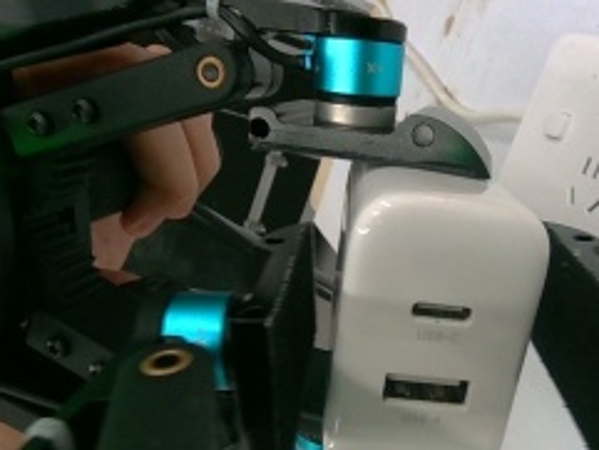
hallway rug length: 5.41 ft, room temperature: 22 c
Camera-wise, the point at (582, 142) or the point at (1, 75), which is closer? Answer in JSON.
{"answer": "point at (1, 75)"}
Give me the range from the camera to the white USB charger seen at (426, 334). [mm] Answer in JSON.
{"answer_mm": 75}
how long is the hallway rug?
the hallway rug is 5.41 ft long.
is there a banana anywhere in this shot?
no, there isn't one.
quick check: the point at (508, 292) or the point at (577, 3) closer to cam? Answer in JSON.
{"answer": "point at (508, 292)"}
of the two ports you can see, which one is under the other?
the wider port is under the narrower, rounded one.
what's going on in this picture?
a black mechanical gripper with shiny blue parts is around a white usb charger, with a hand on the left and part of a white power strip on the right.
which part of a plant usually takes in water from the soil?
the roots usually take in water from the soil.
